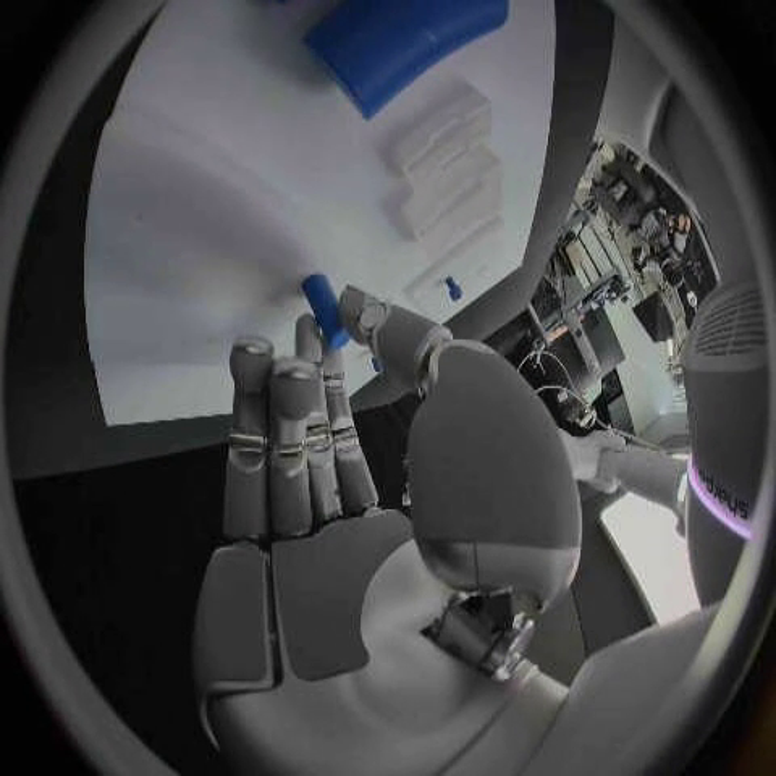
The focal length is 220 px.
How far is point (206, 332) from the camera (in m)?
0.12
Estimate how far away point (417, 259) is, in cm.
17.5
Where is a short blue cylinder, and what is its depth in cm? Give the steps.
Location: (324, 306)
Endpoints: (312, 276), (342, 347)
Size in pixels = √((342 − 312)² + (347 − 276)²) = 77 px
Actual size ≈ 4.4 cm
Depth = focal length × actual size ÷ size in pixels = 220 × 4.4 ÷ 77 = 12.6 cm
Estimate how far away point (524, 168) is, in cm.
11.9
